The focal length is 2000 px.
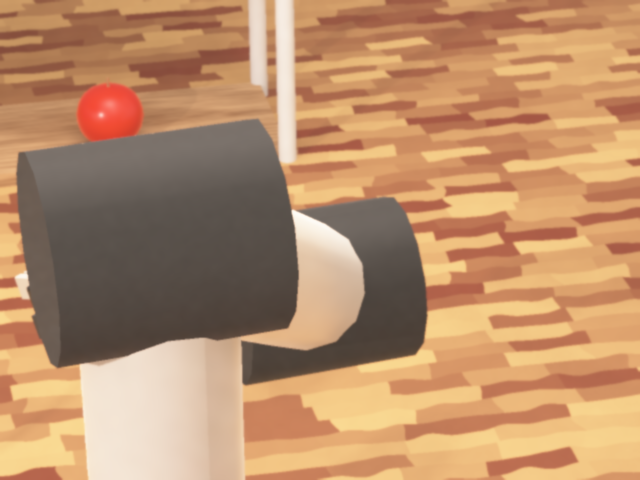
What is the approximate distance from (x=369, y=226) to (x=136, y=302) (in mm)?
309

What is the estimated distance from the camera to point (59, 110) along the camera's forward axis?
2.149 metres

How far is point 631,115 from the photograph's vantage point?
7.086ft

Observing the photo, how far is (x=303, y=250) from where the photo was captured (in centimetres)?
94.6

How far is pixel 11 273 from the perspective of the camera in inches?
73.62

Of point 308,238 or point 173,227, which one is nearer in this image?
point 173,227

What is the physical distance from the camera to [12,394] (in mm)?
1688

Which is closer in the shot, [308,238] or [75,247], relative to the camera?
[75,247]

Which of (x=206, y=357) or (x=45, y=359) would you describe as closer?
(x=206, y=357)

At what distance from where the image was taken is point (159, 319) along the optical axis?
804 mm

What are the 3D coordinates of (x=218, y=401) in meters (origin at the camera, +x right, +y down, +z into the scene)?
(-0.043, 0.069, 0.850)

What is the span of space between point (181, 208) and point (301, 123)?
136.0 centimetres

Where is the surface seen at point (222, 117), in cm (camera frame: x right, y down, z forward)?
(-10.4, -13.0, 213.0)

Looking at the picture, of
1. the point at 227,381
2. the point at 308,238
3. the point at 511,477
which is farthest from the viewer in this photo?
the point at 511,477

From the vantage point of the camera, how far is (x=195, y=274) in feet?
2.620

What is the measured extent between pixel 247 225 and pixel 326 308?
0.210 metres

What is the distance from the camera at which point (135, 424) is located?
2.762 ft

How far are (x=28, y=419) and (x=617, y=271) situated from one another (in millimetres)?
570

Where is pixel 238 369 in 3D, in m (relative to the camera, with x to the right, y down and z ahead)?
(-0.035, 0.056, 0.862)

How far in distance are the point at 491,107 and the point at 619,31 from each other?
26.8 cm

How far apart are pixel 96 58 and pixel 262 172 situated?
1.531 metres

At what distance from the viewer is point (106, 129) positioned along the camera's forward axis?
203.5 cm

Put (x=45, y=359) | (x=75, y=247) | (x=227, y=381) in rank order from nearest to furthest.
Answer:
(x=75, y=247)
(x=227, y=381)
(x=45, y=359)
